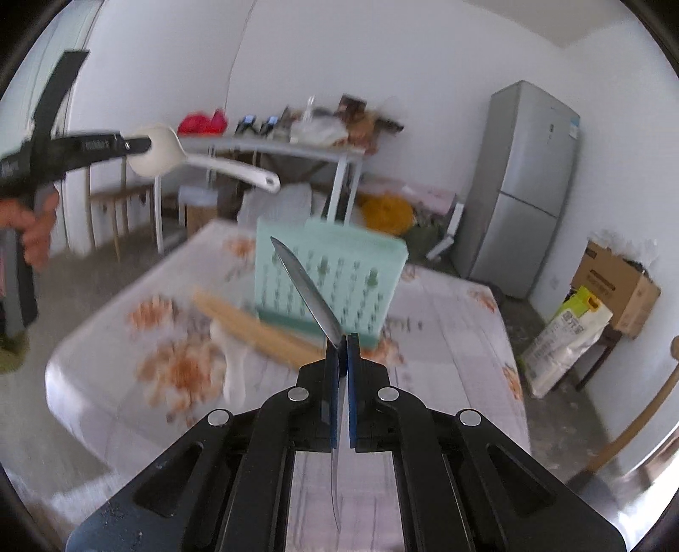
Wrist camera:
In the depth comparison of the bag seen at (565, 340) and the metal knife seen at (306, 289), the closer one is the metal knife.
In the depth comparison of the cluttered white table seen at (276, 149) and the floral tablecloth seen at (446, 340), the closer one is the floral tablecloth.
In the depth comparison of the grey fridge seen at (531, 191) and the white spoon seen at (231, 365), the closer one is the white spoon.
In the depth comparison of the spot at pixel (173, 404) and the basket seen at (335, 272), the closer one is the spot at pixel (173, 404).
